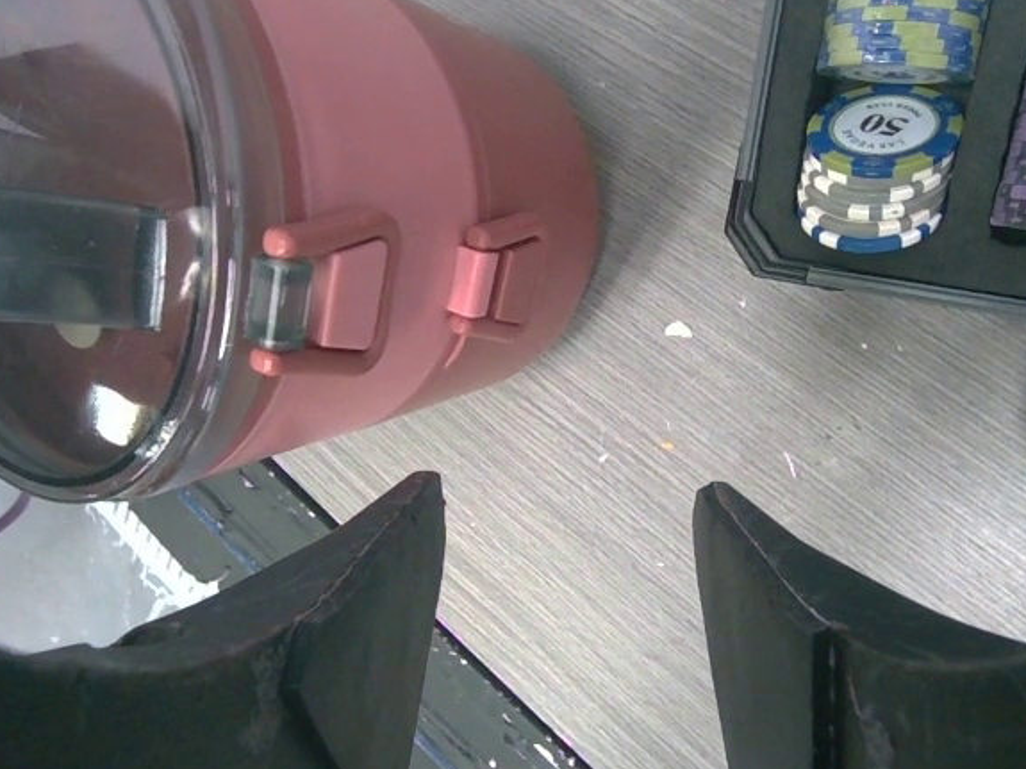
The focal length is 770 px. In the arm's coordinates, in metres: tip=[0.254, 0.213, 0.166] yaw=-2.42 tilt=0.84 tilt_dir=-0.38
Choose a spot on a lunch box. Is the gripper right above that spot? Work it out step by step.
Lunch box: at (407, 232)
Spot straight below the gripper: (760, 397)
Error right in the picture: about -0.052 m
Error up in the picture: about 0.052 m
Picture right, in the arm's axes = (cos(yaw), sin(yaw)) = (cos(-2.42), sin(-2.42)) = (-0.751, -0.661)
Picture up, in the arm's axes = (-sin(yaw), cos(yaw)) = (0.661, -0.751)
Move = error right * picture right + error up * picture up = -0.052 * (-0.751, -0.661) + 0.052 * (0.661, -0.751) = (0.073, -0.005) m
Target = tip + move = (0.254, 0.213) + (0.073, -0.005) = (0.327, 0.208) m
Length of the move = sqrt(0.073^2 + (-0.005)^2) = 0.073 m
Lined up (within 0.02 m)? 0.073 >= 0.02, so no
